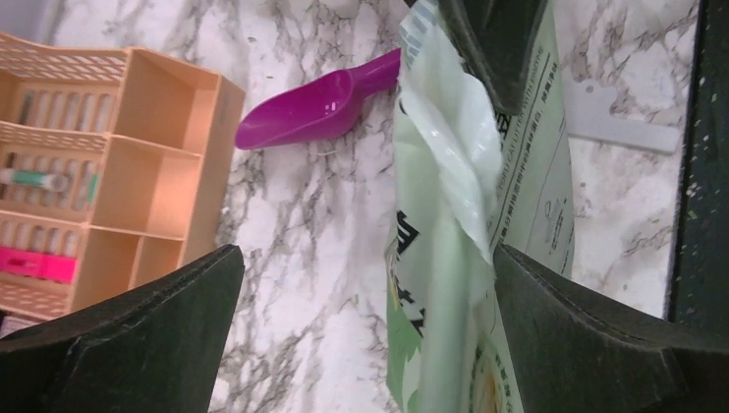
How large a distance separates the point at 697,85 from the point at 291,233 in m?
0.375

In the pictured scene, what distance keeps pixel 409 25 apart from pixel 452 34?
0.017m

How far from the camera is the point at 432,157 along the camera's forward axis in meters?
0.142

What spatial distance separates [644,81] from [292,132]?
30.1 cm

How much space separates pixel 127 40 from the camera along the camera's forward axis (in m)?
0.514

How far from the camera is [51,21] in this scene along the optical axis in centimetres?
56.0

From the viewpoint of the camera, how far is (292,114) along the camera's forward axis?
1.326ft

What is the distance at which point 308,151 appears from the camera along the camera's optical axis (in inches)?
16.58

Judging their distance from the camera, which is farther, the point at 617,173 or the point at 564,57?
the point at 564,57

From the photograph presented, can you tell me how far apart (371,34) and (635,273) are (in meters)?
0.320

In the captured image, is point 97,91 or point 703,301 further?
point 97,91

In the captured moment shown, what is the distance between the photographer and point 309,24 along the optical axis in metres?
0.444

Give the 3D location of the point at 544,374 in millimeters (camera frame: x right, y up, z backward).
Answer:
(44, -41, -101)

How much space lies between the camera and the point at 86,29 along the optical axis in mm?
537

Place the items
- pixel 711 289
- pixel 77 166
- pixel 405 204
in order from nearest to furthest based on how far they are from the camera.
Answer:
1. pixel 405 204
2. pixel 711 289
3. pixel 77 166

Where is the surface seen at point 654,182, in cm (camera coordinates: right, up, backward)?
(23.4, 1.9, -32.8)

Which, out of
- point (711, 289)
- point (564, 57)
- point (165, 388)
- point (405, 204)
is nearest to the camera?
point (165, 388)

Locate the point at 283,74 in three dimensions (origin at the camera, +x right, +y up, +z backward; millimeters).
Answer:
(-83, 137, -444)

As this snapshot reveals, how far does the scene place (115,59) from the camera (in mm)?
421

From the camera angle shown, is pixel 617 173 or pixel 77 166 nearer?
pixel 617 173

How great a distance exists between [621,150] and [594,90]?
0.055 metres

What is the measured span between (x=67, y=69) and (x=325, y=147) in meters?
0.303

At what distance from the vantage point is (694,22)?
1.104 feet
